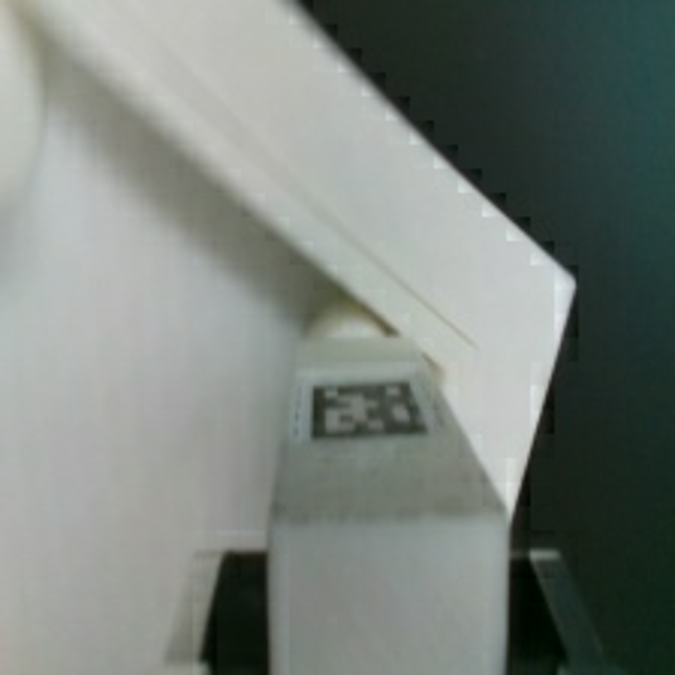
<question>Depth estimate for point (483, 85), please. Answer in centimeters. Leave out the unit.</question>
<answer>14.8</answer>
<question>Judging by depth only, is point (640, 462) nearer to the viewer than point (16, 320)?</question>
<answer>no</answer>
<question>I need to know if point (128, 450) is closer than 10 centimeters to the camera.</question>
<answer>no</answer>
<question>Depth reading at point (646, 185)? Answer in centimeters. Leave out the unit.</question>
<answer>15.5</answer>
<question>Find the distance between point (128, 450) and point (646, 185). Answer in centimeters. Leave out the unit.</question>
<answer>17.2</answer>
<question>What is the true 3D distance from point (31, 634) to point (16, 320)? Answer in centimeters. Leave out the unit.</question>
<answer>5.7</answer>
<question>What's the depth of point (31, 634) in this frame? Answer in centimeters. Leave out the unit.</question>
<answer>15.2</answer>
